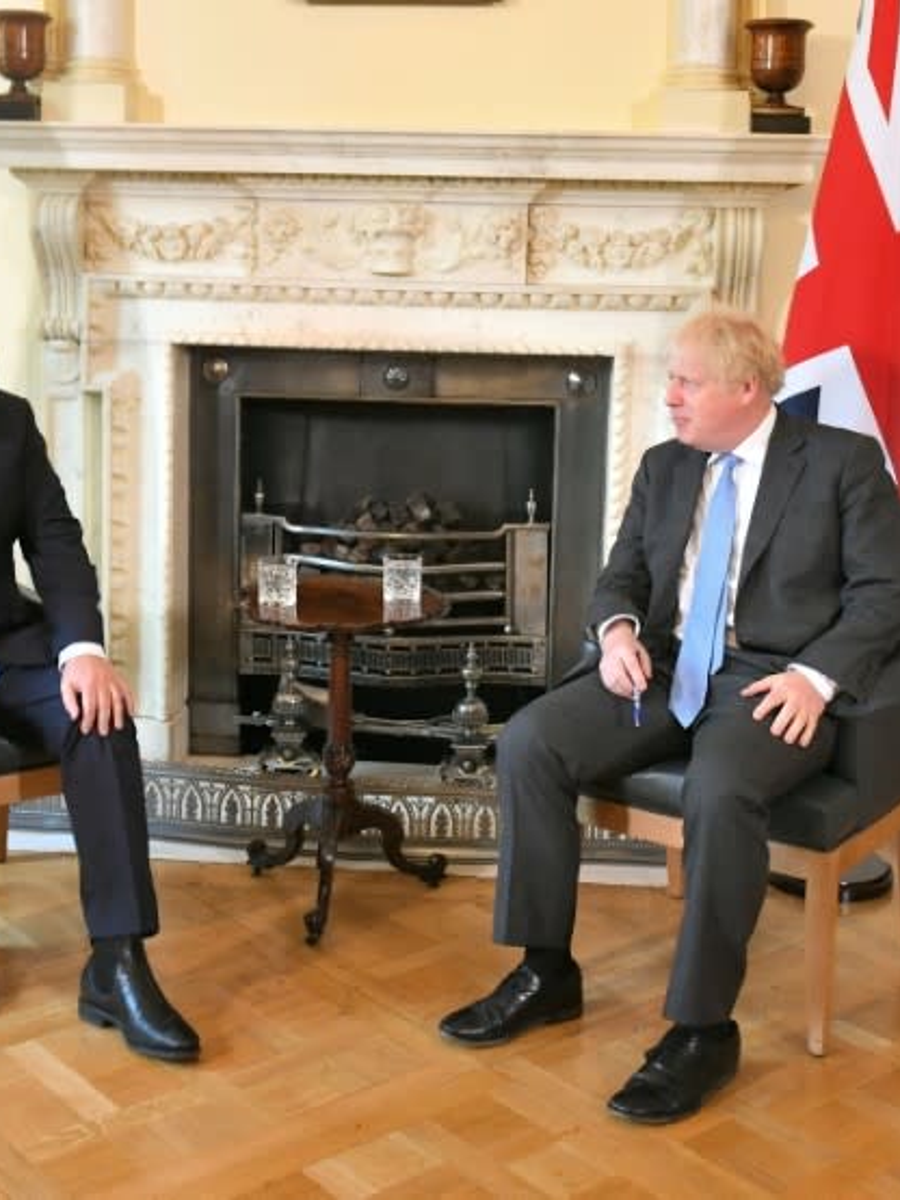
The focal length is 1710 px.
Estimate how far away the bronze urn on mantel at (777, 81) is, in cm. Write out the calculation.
Opposite edges: (778, 17), (778, 133)
Physical size ≈ 24.2 cm
Size in pixels = 133 - 17 = 116 px
Distance from the camera = focal length * physical size / size in pixels = 1710 * 24.2 / 116 = 356.7 cm
